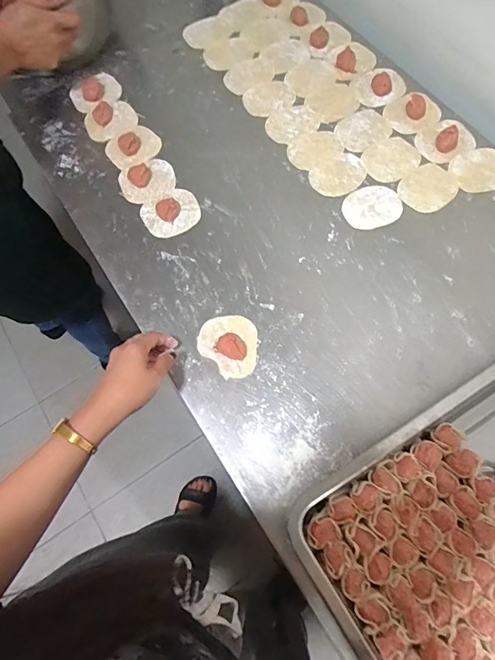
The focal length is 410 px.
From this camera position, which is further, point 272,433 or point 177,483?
point 177,483

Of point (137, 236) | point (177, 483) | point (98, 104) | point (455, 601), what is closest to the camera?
point (455, 601)

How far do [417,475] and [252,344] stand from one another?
245 millimetres

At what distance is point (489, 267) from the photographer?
0.562 m

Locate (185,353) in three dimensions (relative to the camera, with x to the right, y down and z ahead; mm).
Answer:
(-81, 31, 544)

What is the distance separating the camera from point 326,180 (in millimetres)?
628

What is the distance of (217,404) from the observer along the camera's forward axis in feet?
1.700

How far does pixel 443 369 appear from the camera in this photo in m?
0.519

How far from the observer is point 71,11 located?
66.5 cm

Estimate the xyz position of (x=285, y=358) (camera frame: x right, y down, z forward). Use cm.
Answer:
(5.0, 3.7, 53.5)

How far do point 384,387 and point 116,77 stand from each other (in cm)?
68.7

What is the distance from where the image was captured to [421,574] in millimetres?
414

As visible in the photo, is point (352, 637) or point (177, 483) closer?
point (352, 637)

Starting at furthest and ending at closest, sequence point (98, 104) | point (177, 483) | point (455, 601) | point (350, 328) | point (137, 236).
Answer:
point (177, 483) > point (98, 104) > point (137, 236) > point (350, 328) > point (455, 601)

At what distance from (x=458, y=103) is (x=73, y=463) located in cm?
77.7

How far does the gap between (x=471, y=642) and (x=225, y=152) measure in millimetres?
684

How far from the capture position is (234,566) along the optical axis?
3.749 ft

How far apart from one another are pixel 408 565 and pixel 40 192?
840mm

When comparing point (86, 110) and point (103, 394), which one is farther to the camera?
point (86, 110)

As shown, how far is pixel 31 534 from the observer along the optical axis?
0.365m

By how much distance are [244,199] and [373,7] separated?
1.461 feet

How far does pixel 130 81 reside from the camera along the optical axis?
2.370 feet

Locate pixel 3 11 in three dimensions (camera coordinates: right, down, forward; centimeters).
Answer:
(-35.7, -46.6, 60.4)
